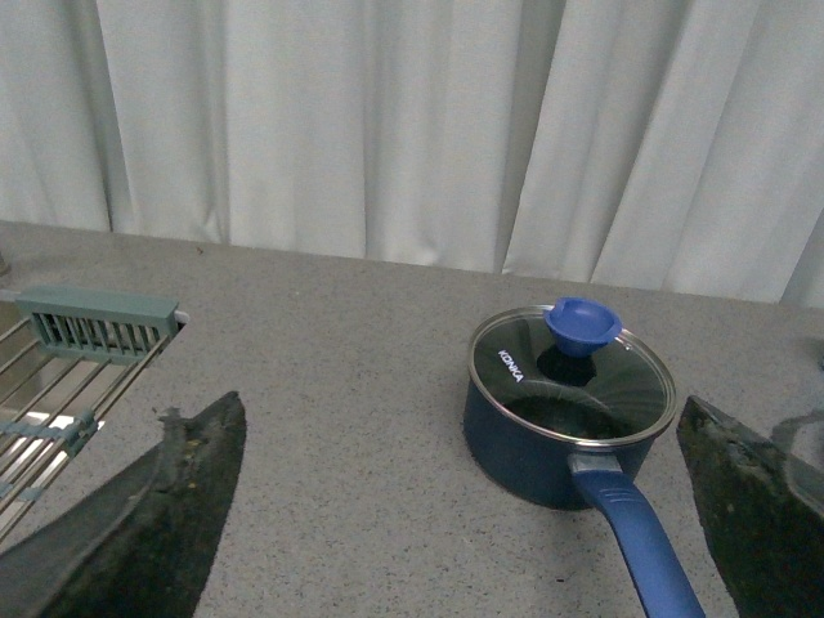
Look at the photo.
lateral correction for the pot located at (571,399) = Right.
left-right and up-down from the gripper axis to the handle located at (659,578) = Right by 11.6 centimetres, down by 17.7 centimetres.
the handle approach-axis distance ahead of gripper = 7.8 centimetres.
the pot along-axis offset from the jaw tips = 22.9 centimetres.
